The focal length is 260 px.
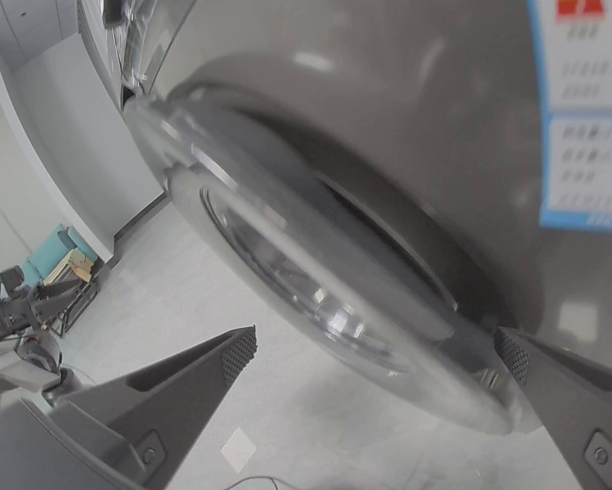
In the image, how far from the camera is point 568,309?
0.067 m

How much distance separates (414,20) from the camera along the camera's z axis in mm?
39

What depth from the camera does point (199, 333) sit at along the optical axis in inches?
43.96

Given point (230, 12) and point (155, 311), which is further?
point (155, 311)

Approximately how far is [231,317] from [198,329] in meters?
0.188

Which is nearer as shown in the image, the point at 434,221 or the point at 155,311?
the point at 434,221

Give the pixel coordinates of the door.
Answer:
(310, 266)

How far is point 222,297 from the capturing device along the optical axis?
1227 millimetres

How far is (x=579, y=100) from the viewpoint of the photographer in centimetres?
2.7

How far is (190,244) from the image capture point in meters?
1.845

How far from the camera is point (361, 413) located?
1.916 ft

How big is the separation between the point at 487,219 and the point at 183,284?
1621 mm

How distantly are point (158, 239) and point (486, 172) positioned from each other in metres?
2.585

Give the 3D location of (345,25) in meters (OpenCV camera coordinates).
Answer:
(0.007, -0.056, 0.051)

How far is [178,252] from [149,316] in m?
0.541

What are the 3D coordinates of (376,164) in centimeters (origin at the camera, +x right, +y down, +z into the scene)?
(2.4, -2.8, 8.4)

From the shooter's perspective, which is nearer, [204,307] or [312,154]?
[312,154]

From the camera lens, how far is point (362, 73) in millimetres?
60
